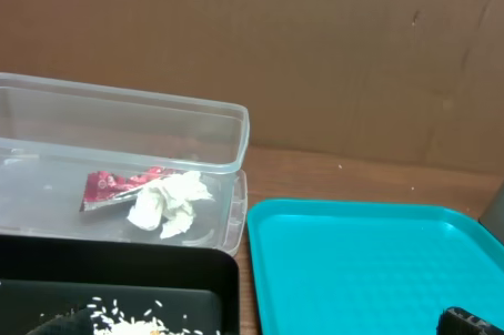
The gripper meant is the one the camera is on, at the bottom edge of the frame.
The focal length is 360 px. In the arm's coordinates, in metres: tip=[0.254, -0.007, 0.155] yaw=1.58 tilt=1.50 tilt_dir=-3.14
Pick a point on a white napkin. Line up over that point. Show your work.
White napkin: pixel (168, 193)
Where the gripper would land: below the picture
Offset right in the picture ≈ -0.077 m
Offset up in the picture ≈ 0.228 m
Picture right, in the arm's axes = (cos(yaw), sin(yaw)) = (cos(1.58), sin(1.58)) = (-0.009, 1.000)
Picture up, in the arm's axes = (-sin(yaw), cos(yaw)) = (-1.000, -0.009)
Move = offset right × picture right + offset up × picture up = -0.077 × (-0.009, 1.000) + 0.228 × (-1.000, -0.009) = (-0.227, -0.079) m
Goal = tip + move = (0.254, -0.007) + (-0.227, -0.079) = (0.027, -0.086) m
Length of the move = √((-0.227)² + (-0.079)²) = 0.240 m
Lined up before moving (within 0.02 m)? 0.240 ≥ 0.02, so no
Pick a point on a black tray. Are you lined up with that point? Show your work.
Black tray: pixel (51, 272)
Where the gripper would land: below the picture
Offset right in the picture ≈ -0.156 m
Offset up in the picture ≈ 0.158 m
Picture right, in the arm's axes = (cos(yaw), sin(yaw)) = (cos(1.58), sin(1.58)) = (-0.009, 1.000)
Picture up, in the arm's axes = (-sin(yaw), cos(yaw)) = (-1.000, -0.009)
Move = offset right × picture right + offset up × picture up = -0.156 × (-0.009, 1.000) + 0.158 × (-1.000, -0.009) = (-0.157, -0.157) m
Goal = tip + move = (0.254, -0.007) + (-0.157, -0.157) = (0.097, -0.164) m
Length of the move = √((-0.157)² + (-0.157)²) = 0.222 m
Lined up (within 0.02 m)? 0.222 ≥ 0.02, so no
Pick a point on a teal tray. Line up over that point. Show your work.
Teal tray: pixel (365, 265)
Where the gripper would land: below the picture
Offset right in the picture ≈ 0.132 m
Offset up in the picture ≈ 0.230 m
Picture right, in the arm's axes = (cos(yaw), sin(yaw)) = (cos(1.58), sin(1.58)) = (-0.009, 1.000)
Picture up, in the arm's axes = (-sin(yaw), cos(yaw)) = (-1.000, -0.009)
Move = offset right × picture right + offset up × picture up = 0.132 × (-0.009, 1.000) + 0.230 × (-1.000, -0.009) = (-0.231, 0.130) m
Goal = tip + move = (0.254, -0.007) + (-0.231, 0.130) = (0.023, 0.123) m
Length of the move = √((-0.231)² + 0.130²) = 0.265 m
Lined up before moving (within 0.02 m)? 0.265 ≥ 0.02, so no
